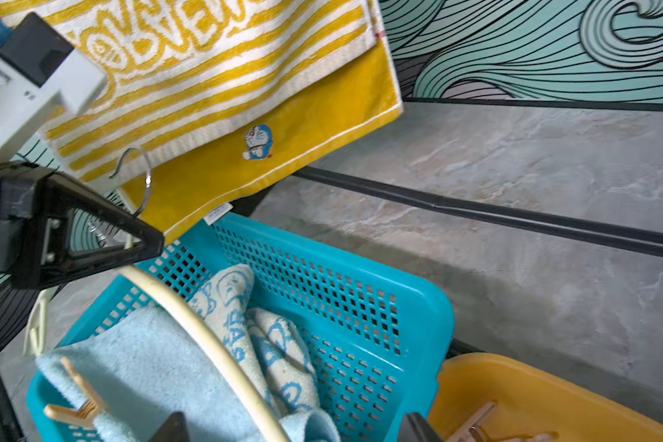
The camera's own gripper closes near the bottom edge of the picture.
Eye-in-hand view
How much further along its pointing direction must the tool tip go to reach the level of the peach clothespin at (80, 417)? 140 millimeters
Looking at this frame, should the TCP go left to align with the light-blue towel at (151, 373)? yes
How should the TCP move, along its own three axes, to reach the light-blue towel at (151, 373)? 139 millimeters to the left, 180 millimeters down, 188 millimeters forward
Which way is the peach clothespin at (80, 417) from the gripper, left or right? left
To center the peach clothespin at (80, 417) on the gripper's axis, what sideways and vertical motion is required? 185 millimeters to the left, 180 millimeters down
